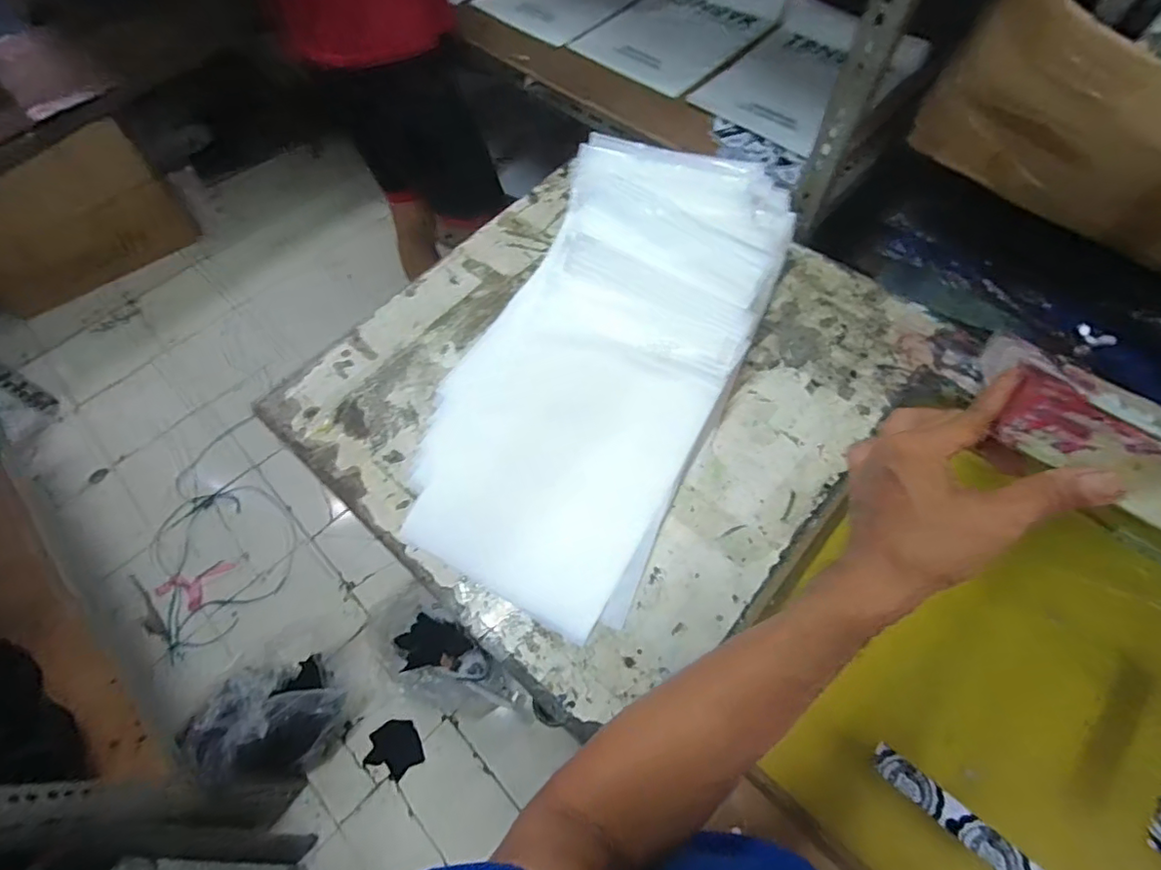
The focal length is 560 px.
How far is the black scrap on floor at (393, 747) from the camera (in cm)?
125.3
